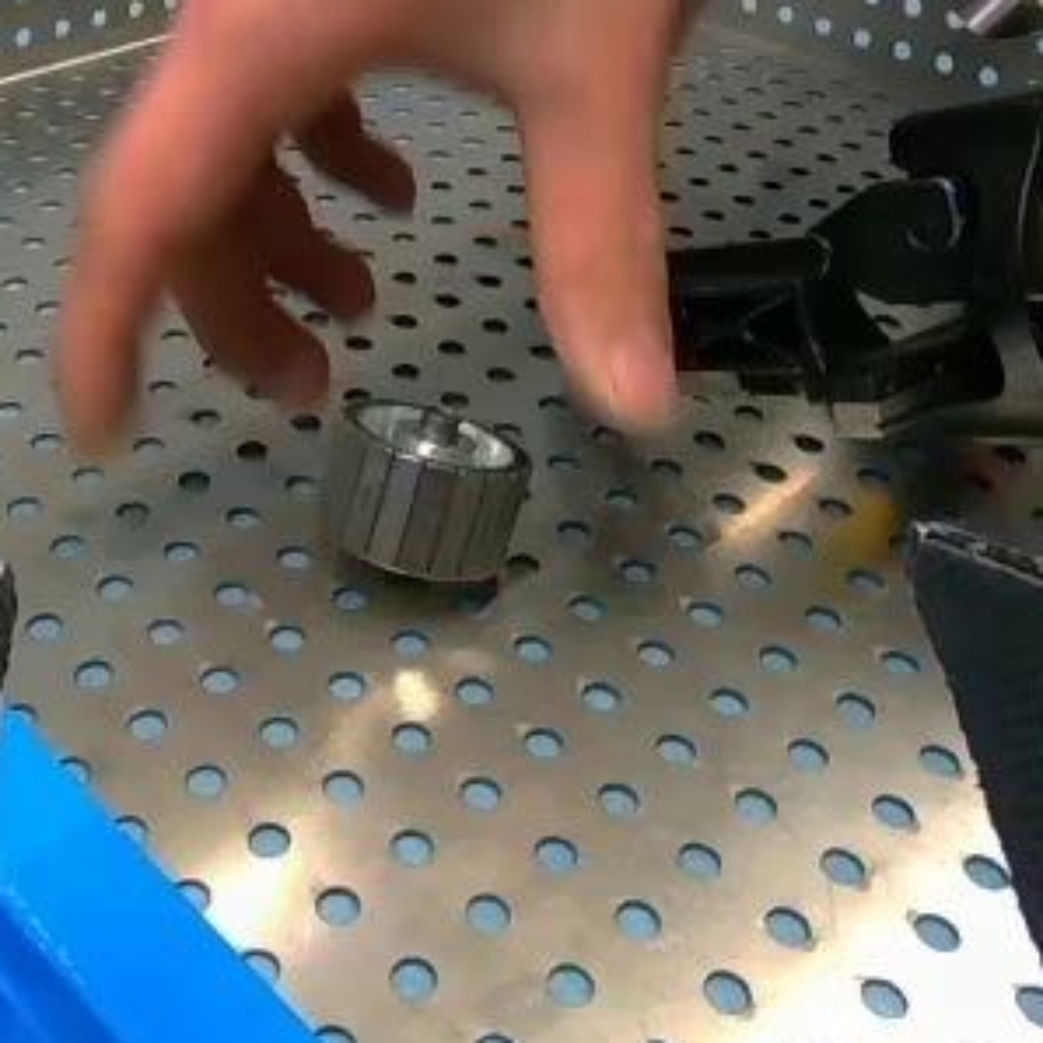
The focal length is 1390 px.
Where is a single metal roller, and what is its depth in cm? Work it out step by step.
Location: (421, 488)
Endpoints: (328, 479), (522, 507)
Apparent size = √((522 - 328)² + (507 - 479)²) = 196 px
True size ≈ 3.7 cm
Distance from the camera = focal length × true size / apparent size = 1390 × 3.7 / 196 = 26.2 cm
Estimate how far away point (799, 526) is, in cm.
28.9
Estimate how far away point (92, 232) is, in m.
0.225
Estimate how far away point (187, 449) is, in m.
0.299
